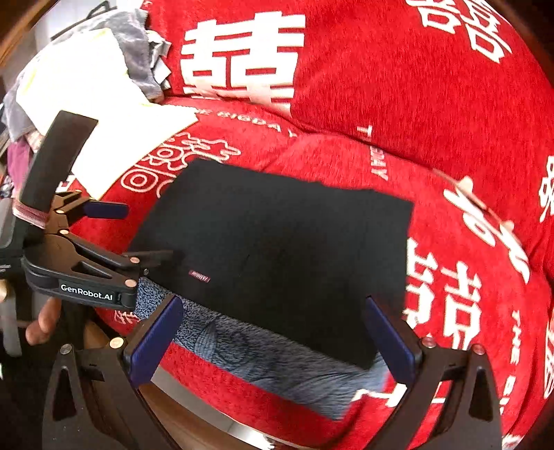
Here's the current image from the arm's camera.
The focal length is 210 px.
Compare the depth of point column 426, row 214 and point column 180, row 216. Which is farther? Point column 426, row 214.
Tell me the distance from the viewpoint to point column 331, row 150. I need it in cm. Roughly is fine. 38 cm.
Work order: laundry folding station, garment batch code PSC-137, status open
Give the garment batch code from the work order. PSC-137
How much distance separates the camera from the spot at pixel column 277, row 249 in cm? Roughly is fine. 17 cm.
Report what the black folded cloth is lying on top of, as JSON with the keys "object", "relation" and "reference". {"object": "black folded cloth", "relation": "on", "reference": "grey cloth"}
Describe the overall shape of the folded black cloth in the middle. roughly rectangular
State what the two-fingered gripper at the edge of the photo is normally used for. grasping and holding objects
